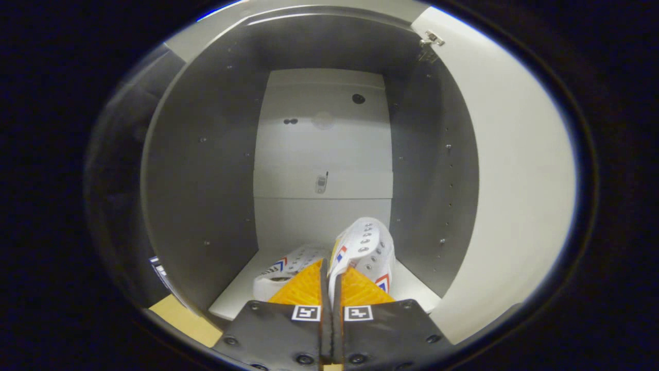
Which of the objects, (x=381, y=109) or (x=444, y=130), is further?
(x=381, y=109)

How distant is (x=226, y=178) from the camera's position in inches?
9.77

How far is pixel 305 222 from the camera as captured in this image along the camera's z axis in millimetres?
390

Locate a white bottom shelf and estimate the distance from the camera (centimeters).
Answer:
(234, 299), 17.1 centimeters

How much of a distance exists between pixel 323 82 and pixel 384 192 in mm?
390

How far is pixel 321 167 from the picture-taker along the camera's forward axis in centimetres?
38.8

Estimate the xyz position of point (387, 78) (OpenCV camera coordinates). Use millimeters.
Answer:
(160, -385, 370)

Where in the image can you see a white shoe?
(366,247)

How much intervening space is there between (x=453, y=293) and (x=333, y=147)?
408 mm

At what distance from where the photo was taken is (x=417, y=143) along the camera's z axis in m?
0.29

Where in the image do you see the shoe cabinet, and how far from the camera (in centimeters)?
(201,170), 17.6 centimeters

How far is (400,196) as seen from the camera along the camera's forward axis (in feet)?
1.18

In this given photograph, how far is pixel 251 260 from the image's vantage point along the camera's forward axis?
31.4 centimetres

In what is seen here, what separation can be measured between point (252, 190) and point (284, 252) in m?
0.19

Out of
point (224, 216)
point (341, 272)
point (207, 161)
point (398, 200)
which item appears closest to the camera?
point (341, 272)

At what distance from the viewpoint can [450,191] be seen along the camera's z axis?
0.649 feet

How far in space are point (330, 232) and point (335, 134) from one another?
10.80 inches

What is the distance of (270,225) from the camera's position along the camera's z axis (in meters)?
0.38

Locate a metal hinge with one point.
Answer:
(431, 39)

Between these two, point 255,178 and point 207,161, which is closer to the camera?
point 207,161

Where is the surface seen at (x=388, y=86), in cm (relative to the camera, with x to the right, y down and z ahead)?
(15.8, -34.8, 37.7)
